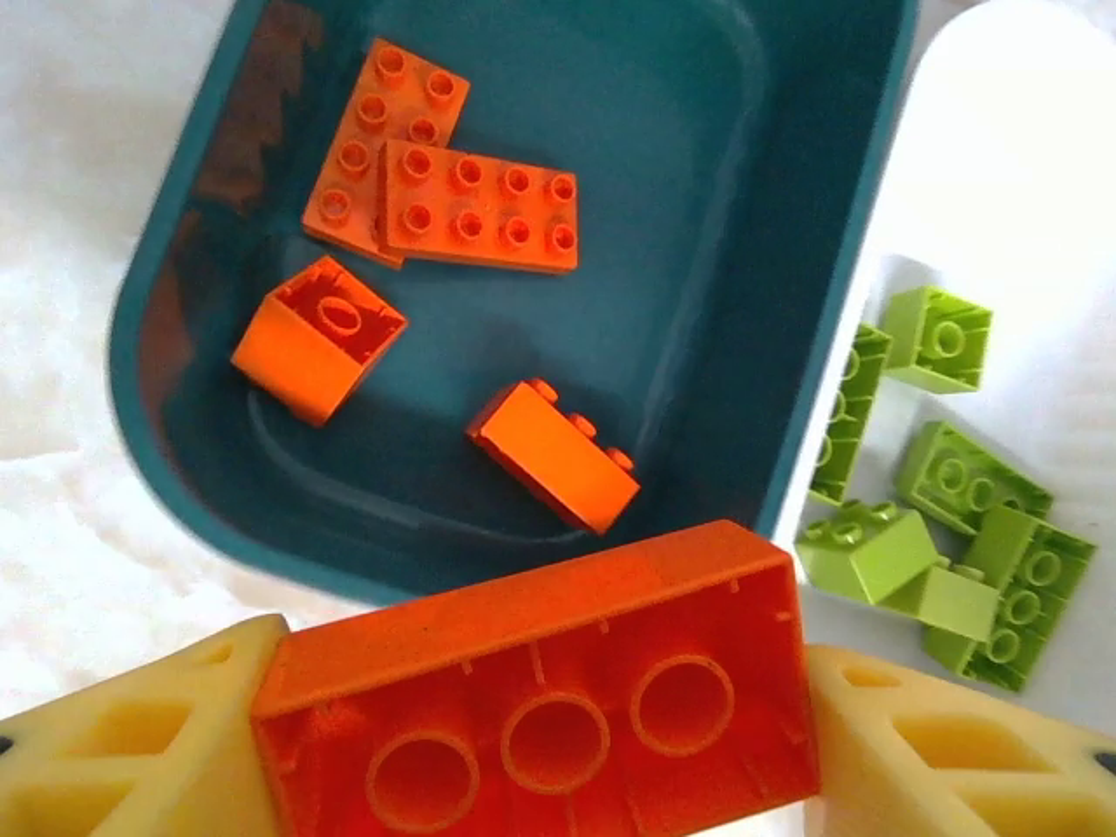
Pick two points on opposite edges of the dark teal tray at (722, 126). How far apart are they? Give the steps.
Physical span ~ 17.7 cm
Edges: (119, 301), (843, 301)
Span in pixels = 843 - 119 = 724 px
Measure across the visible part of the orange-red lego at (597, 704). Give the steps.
Physical span ~ 6.2 cm
Edges: (273, 789), (803, 651)
Span in pixels = sqrt((803 - 273)**2 + (789 - 651)**2) = 548 px
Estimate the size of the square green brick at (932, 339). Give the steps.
Physical span ~ 3.7 cm
Edges: (884, 330), (985, 350)
Span in pixels = sqrt((985 - 884)**2 + (350 - 330)**2) = 103 px
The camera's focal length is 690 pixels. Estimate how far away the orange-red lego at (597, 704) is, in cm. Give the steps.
Distance = focal length * physical span / span in pixels = 690 * 6.2 / 548 = 7.8 cm
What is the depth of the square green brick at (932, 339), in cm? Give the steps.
Distance = focal length * physical span / span in pixels = 690 * 3.7 / 103 = 24.8 cm
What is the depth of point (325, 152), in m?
0.209
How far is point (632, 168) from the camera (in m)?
0.241
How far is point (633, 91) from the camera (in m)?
0.242
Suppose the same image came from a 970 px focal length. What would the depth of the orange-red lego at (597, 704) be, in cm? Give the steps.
Distance = focal length * physical span / span in pixels = 970 * 6.2 / 548 = 11.0 cm
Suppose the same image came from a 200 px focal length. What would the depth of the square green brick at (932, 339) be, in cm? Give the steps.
Distance = focal length * physical span / span in pixels = 200 * 3.7 / 103 = 7.2 cm
